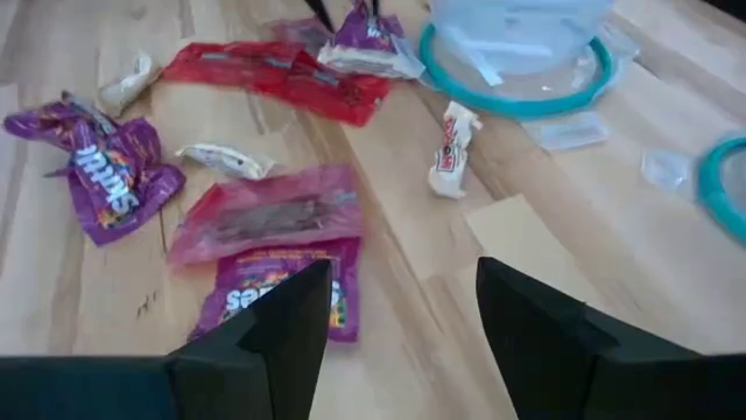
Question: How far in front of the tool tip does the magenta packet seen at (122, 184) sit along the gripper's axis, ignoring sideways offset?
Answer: It's 0.118 m.

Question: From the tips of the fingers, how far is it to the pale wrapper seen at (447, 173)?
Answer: Looks like 0.138 m.

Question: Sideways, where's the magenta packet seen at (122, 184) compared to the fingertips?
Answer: Estimate: 0.158 m to the left.

